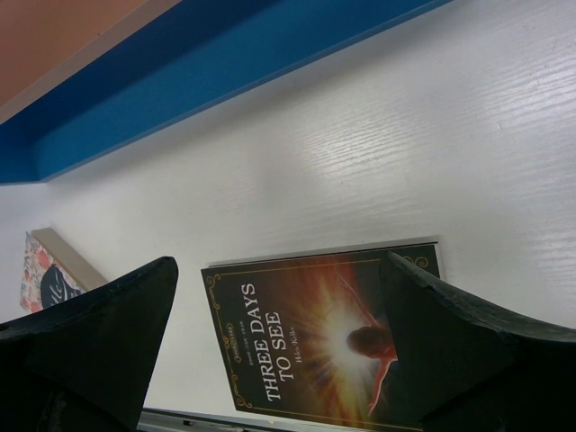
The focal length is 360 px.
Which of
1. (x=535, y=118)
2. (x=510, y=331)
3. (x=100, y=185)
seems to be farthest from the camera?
(x=100, y=185)

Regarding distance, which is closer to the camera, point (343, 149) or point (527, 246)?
point (527, 246)

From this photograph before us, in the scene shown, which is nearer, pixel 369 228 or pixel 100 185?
pixel 369 228

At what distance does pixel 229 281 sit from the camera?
32.1 cm

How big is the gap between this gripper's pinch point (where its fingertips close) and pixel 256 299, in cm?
17.1

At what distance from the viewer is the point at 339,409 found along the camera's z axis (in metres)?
0.29

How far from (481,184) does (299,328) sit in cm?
17.5

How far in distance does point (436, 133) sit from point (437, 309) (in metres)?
0.17

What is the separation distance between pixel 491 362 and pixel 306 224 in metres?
0.22

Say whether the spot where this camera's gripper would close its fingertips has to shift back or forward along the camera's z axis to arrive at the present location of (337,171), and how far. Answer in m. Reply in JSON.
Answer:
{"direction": "forward", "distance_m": 0.115}

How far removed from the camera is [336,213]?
270 millimetres

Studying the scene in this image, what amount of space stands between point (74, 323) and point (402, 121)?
22.1 centimetres

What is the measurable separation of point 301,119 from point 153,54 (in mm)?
153

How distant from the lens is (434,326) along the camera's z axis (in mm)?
95

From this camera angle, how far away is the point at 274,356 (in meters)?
0.31

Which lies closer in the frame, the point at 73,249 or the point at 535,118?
the point at 535,118

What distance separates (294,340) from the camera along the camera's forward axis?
299mm

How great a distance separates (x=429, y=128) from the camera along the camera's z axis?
0.23 meters

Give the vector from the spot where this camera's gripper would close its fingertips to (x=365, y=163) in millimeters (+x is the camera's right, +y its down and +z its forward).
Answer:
(60, -59, 105)

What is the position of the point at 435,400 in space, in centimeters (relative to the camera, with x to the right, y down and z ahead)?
(4.0, 4.9, 9.6)

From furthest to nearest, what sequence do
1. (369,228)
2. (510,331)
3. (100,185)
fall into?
1. (100,185)
2. (369,228)
3. (510,331)

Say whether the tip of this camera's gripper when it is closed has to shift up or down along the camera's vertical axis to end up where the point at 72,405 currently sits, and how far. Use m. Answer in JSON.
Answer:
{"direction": "down", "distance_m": 0.023}

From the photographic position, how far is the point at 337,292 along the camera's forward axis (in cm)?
27.4

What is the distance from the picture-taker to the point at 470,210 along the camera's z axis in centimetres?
22.8

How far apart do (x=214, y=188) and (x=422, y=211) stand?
6.97 inches

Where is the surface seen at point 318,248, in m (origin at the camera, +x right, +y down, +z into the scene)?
(0.023, 0.024, 0.281)

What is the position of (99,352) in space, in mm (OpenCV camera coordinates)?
(-49, 34, 90)
